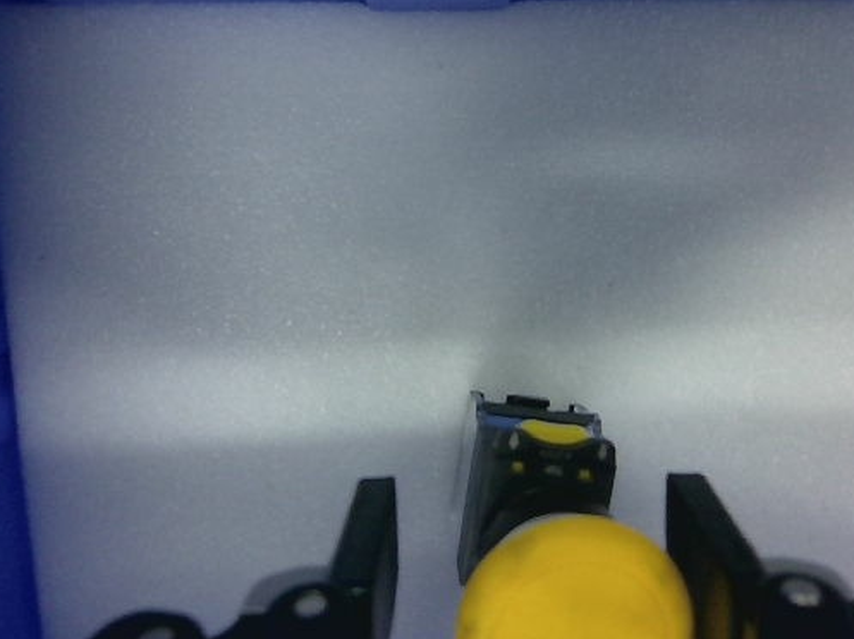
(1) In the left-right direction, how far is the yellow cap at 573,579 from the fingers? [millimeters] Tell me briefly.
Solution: 5 mm to the right, more or less.
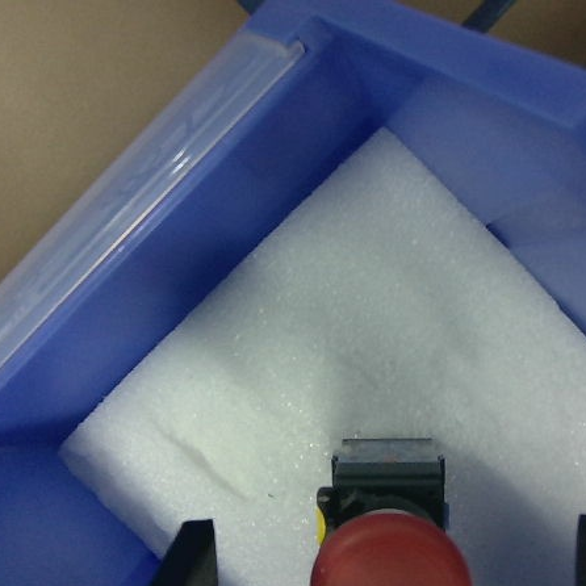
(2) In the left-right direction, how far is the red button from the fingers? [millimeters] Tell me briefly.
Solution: 2 mm to the left, more or less.
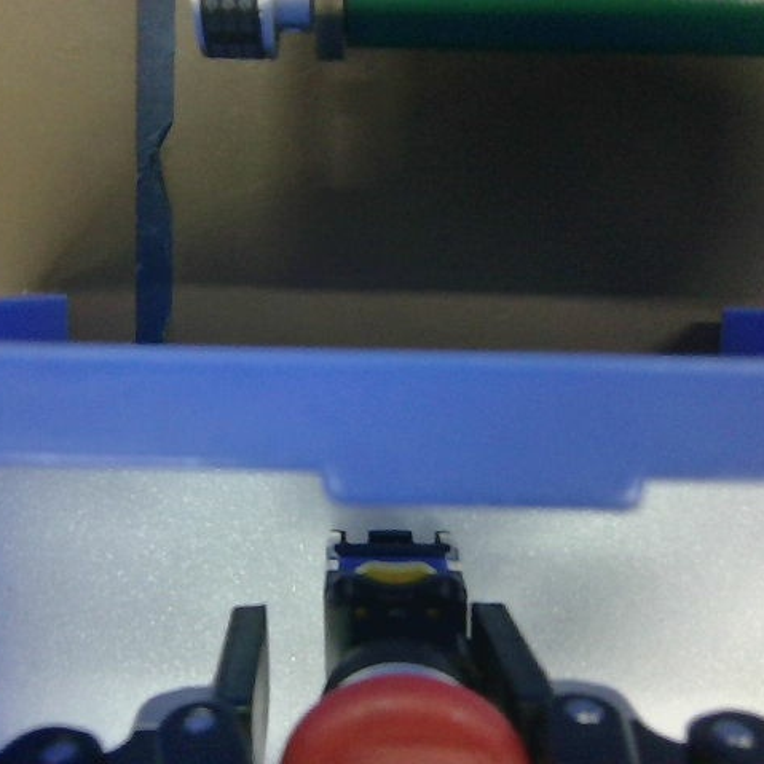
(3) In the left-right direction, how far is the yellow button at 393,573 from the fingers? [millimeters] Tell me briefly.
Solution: 5 mm to the right, more or less.
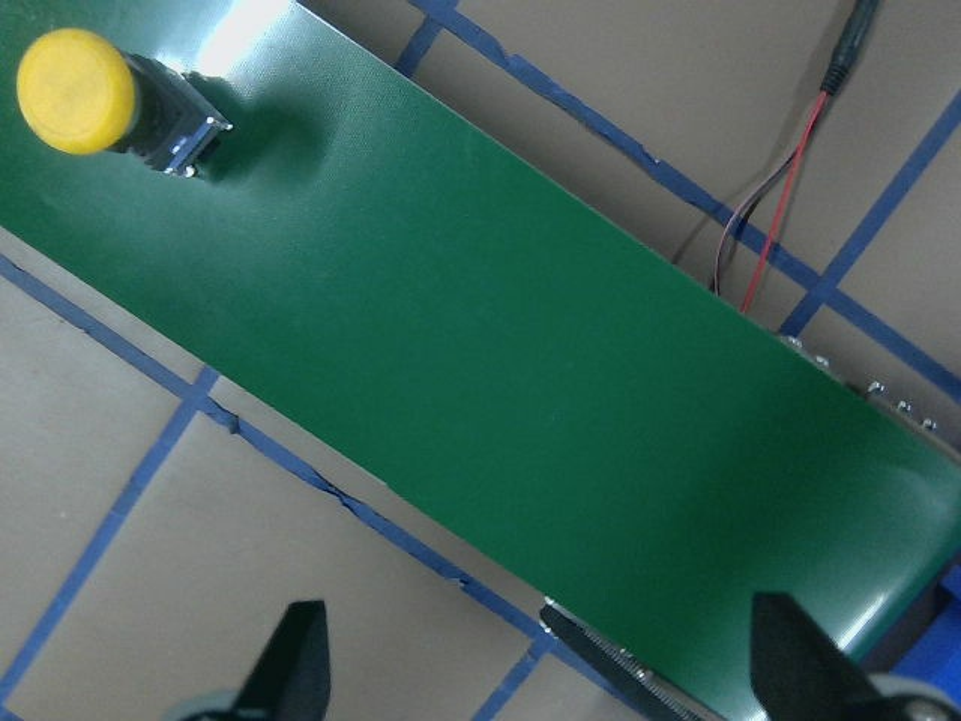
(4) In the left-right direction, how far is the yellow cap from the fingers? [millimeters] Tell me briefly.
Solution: 156 mm to the left, more or less.
